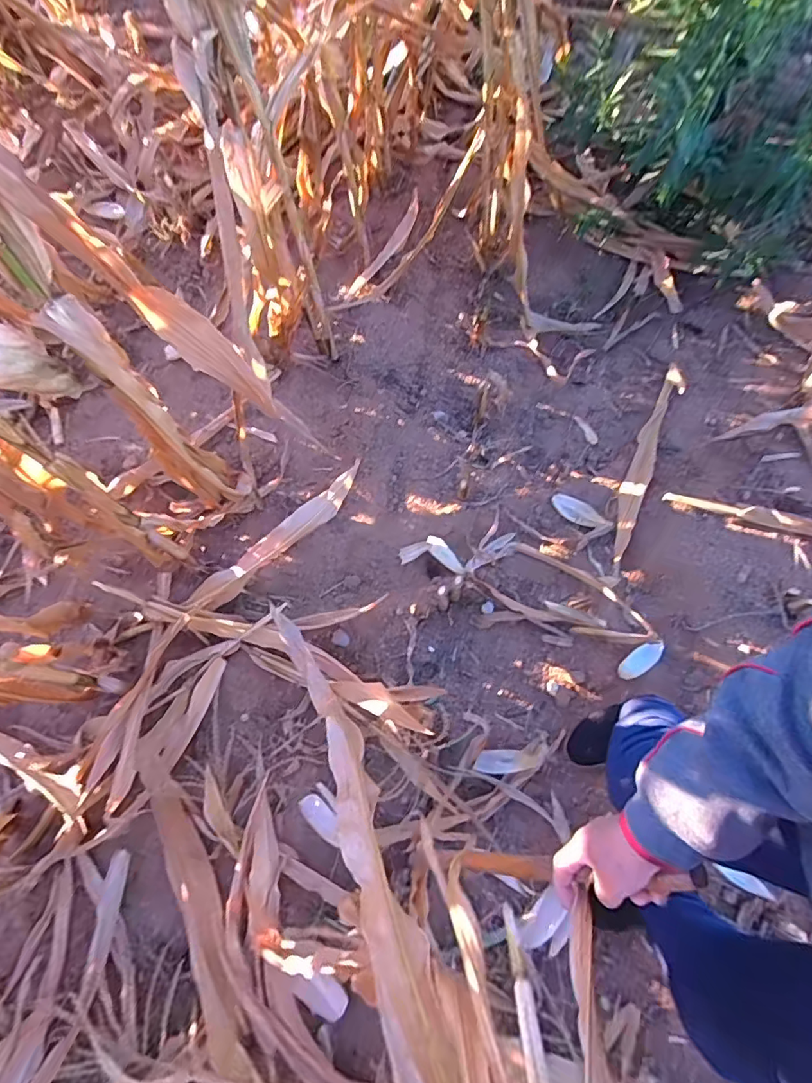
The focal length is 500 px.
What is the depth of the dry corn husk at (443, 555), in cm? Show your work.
Opposite edges: (428, 536), (461, 574)
Actual size ≈ 12.8 cm
Size in pixels = √((461 - 428)² + (574 - 536)²) = 50 px
Depth = focal length · actual size / size in pixels = 500 · 12.8 / 50 = 128.0 cm
